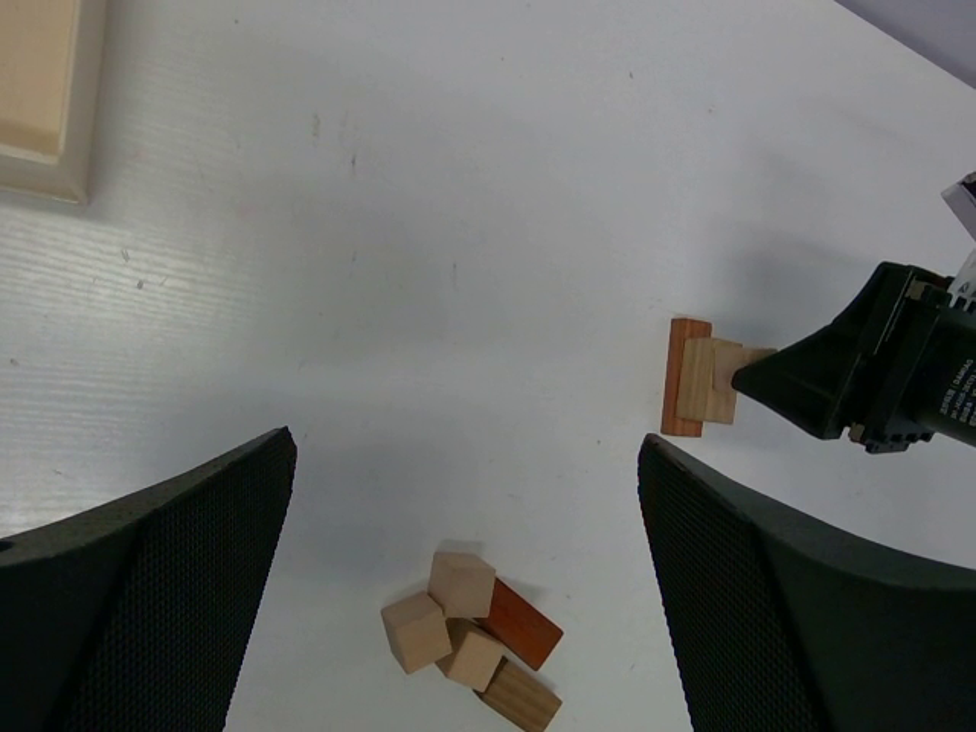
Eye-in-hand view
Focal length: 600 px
Q1. Estimate the camera's range to the tan cube at (415,624).
A1. 344 millimetres

Q2. teleop here, will the tan cube at (415,624) fit between the pads at 24 millimetres open?
A2. No

Q3. How wide does the tan block at (462,578) measure?
A3. 39 millimetres

Q4. How far away does the tan block at (462,578) sit from the point where this was shot?
A4. 357 millimetres

